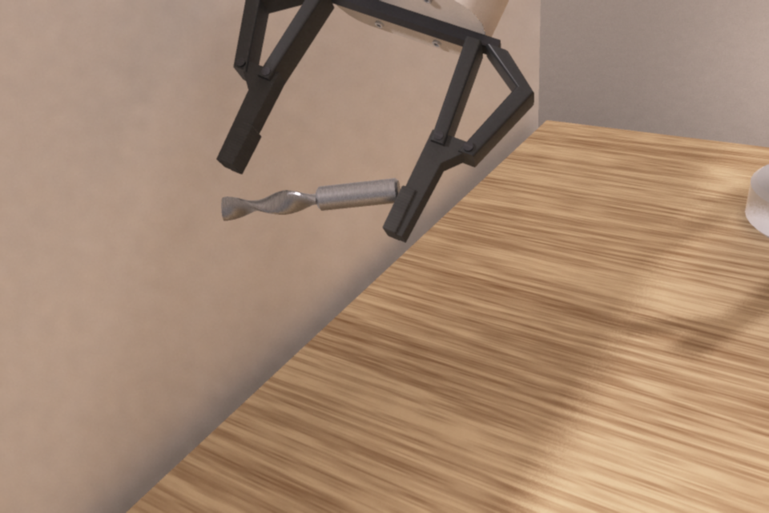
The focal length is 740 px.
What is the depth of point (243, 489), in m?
0.411
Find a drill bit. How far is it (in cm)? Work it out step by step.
Position in the image: (321, 198)
Endpoints: (221, 209), (398, 190)
Apparent size = √((398 - 221)² + (209 - 190)²) = 178 px
Physical size ≈ 8.8 cm
Depth = focal length · physical size / apparent size = 740 · 8.8 / 178 = 36.6 cm
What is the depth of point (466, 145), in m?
0.339
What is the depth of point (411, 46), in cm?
58.5
